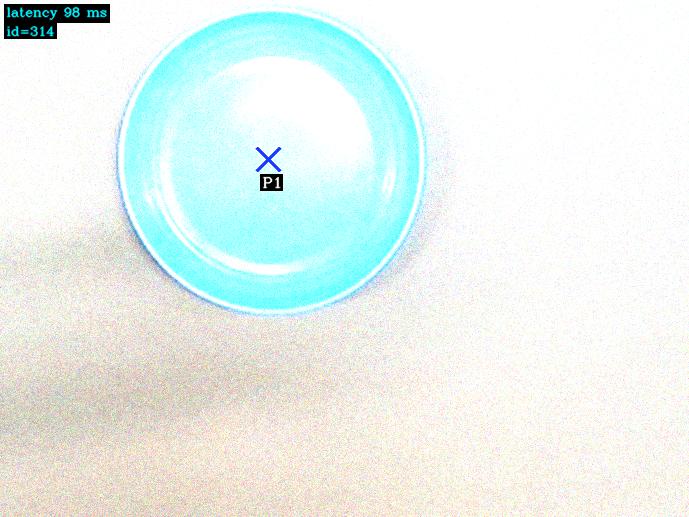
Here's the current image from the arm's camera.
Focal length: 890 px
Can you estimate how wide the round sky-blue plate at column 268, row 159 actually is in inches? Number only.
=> 7.9
